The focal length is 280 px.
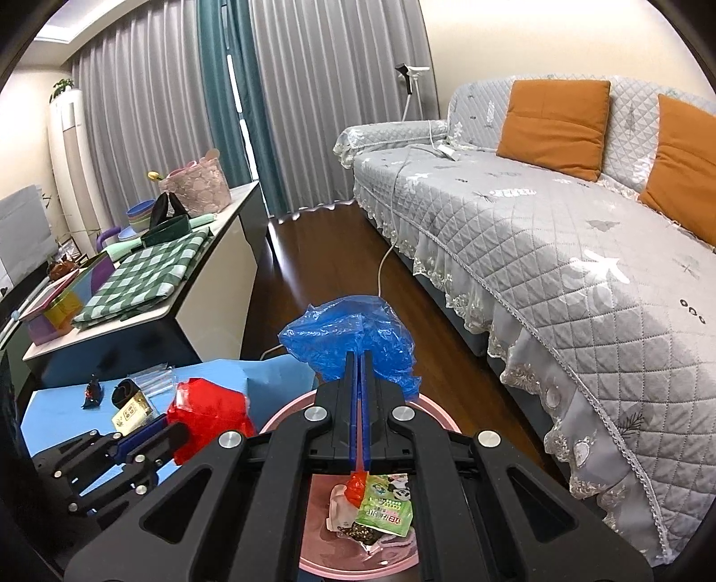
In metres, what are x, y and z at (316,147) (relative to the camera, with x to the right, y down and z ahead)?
(-0.314, -1.108, 1.848)

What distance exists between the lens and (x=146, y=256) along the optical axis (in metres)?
0.48

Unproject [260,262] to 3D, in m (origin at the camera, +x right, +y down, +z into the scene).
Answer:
(-0.515, -0.168, 1.391)

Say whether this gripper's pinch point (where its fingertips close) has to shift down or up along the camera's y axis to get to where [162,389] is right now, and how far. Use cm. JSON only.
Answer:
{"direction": "down", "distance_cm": 10.4}

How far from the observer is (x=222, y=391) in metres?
0.18

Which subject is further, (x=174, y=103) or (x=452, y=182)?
(x=174, y=103)

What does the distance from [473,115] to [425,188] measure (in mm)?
1030

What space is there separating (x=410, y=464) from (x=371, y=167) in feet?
3.88

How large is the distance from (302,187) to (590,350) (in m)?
2.10

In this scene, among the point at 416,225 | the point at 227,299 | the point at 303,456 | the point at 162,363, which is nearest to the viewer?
the point at 303,456

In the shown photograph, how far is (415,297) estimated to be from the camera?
0.93 meters

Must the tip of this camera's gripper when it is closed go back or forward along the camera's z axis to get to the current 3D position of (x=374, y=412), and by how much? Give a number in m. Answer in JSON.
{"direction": "back", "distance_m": 0.052}

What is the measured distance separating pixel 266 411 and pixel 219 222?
21.43 inches

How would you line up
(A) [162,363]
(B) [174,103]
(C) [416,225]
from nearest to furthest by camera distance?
1. (A) [162,363]
2. (C) [416,225]
3. (B) [174,103]

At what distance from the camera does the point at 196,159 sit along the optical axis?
1.64m

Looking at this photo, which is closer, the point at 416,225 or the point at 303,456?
the point at 303,456

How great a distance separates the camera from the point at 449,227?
56.3cm

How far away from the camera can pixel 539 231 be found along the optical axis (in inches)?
13.10

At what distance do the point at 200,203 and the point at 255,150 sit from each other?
50.91 inches

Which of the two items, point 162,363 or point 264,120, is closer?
point 162,363

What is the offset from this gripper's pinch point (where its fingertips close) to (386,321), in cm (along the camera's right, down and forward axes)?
(1.3, -2.4, 0.1)

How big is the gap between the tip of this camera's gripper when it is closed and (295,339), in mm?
36

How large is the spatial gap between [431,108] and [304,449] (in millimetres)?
2351

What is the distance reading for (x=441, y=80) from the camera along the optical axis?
5.196ft

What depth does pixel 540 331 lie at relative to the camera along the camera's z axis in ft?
1.13

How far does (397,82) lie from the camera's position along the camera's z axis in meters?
1.64

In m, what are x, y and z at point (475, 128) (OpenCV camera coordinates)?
(0.644, -0.910, 1.216)
